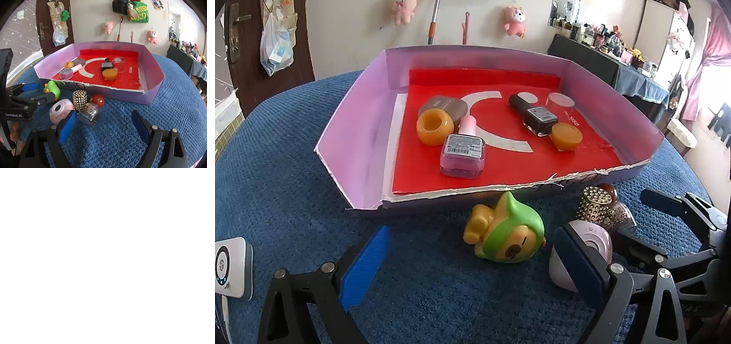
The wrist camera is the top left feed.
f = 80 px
**What's the distance to the point at (156,70) from the camera position? Answer in mm. A rough figure will do. Number only.**
123

**How far away from the viewer does the point at (48,35) sit? Answer in mm. A rough figure will do. Number only.**
655

**For this image, determine the depth of the pink round case near (60,112). Answer in mm. A rough figure will do. Number only.**
107

**Can you tell how far the red ball near (98,100) is from the camera? Answer in mm. A rough figure will do. Number only.**
129

**How far from the studded gold cap near (80,99) is the point at (56,116)? Answer in mm. A rough figure will do. Number only.**
49

**How far is the glitter bottle near (90,114) from where the picture was taken? Answer in mm. A rough figure will do. Number only.**
107

**Can you estimate how far the pink round case near (60,112) is from the glitter bottle near (90,114)? Answer in mm. A rough figure will do. Number only.**
48

**how far the red ball near (98,100) from the point at (65,95)
Answer in mm. A rough figure will do. Number only.**
88

